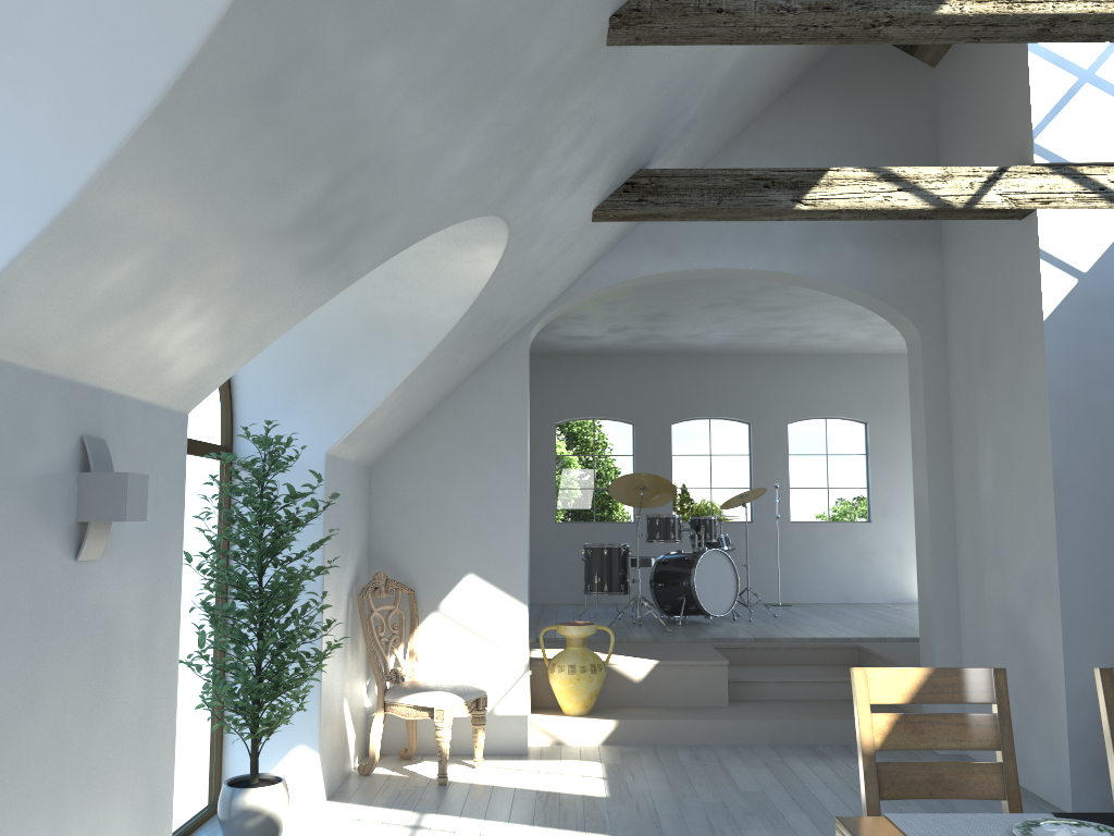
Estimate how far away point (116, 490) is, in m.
2.494
